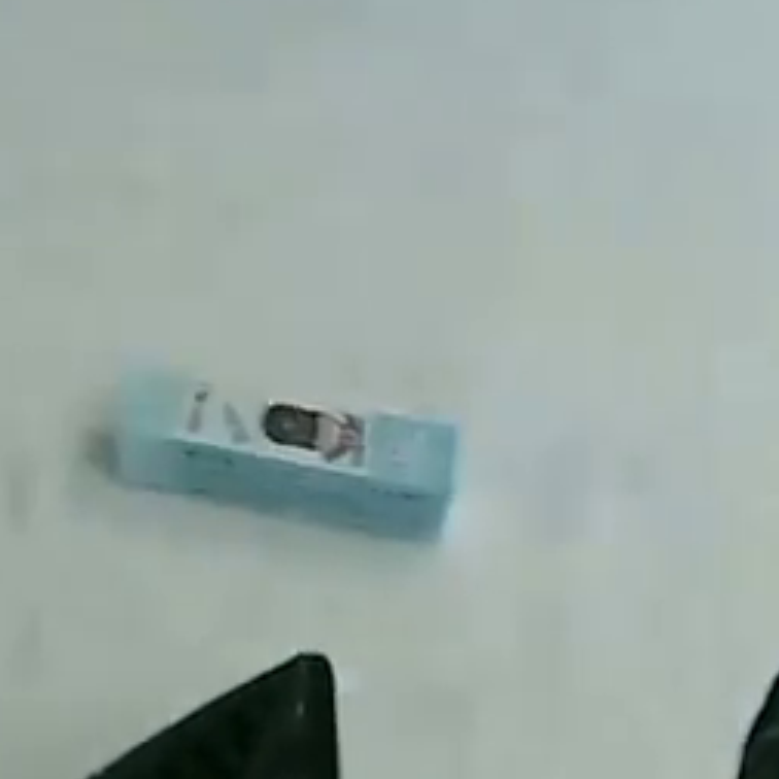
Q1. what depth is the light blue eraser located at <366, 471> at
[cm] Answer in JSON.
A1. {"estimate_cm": 25.9}

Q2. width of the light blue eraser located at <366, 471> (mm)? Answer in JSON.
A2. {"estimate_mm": 21}

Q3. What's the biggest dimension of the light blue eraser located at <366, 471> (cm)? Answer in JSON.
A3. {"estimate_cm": 6.4}

